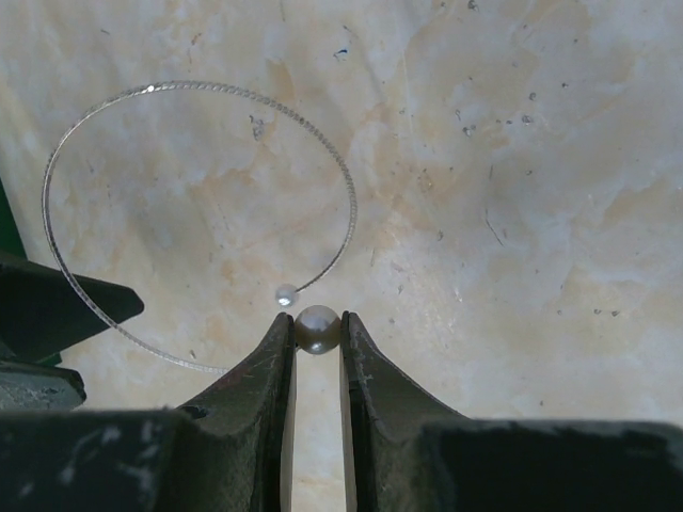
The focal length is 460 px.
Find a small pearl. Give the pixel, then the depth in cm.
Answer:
(284, 294), 24.9 cm

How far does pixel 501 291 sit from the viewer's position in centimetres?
18.6

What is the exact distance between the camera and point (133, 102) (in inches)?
10.41

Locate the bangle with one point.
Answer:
[203,88]

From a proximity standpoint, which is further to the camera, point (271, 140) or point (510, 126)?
point (271, 140)

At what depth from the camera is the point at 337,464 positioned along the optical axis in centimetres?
27.4

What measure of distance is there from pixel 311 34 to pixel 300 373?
17.7cm

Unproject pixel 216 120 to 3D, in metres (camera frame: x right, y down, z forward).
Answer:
(-0.064, -0.070, 0.235)

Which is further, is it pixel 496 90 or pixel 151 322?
pixel 151 322

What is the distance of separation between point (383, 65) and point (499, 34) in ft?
0.146

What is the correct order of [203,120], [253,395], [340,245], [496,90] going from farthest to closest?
[203,120] → [340,245] → [496,90] → [253,395]

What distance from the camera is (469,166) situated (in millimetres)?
176

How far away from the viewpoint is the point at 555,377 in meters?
0.185

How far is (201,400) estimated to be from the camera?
0.080 metres

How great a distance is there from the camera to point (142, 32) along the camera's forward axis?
243 millimetres

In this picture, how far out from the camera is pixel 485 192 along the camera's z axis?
6.93 inches

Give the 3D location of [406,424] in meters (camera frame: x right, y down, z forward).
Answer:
(0.009, 0.024, 0.067)

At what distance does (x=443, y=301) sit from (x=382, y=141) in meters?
0.073

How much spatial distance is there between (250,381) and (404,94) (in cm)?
13.3

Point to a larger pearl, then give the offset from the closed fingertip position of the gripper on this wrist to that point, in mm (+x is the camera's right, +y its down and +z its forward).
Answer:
[317,333], offset (-1, 2, -7)
